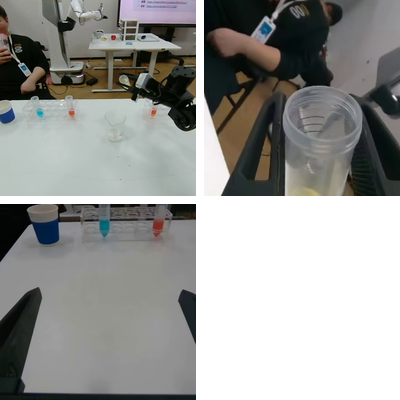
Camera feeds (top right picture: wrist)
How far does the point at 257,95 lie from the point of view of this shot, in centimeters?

246.7 centimeters.

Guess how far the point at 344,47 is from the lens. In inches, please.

136.0 inches.

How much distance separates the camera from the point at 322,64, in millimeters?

2379 millimeters.

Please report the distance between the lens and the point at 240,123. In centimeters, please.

190.0 centimeters.

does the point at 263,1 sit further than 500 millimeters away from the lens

Yes.

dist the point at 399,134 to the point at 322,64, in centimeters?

136.6 centimeters.

